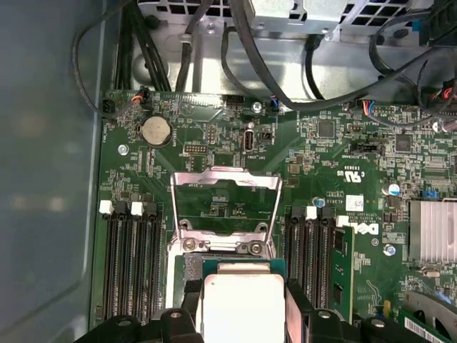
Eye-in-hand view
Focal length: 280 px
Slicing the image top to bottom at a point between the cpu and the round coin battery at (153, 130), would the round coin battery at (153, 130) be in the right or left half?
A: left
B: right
A
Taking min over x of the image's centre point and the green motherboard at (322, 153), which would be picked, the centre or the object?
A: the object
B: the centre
B
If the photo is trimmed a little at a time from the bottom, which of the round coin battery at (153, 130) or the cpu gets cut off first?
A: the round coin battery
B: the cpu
B
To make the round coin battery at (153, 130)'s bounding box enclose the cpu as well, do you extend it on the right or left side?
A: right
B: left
A
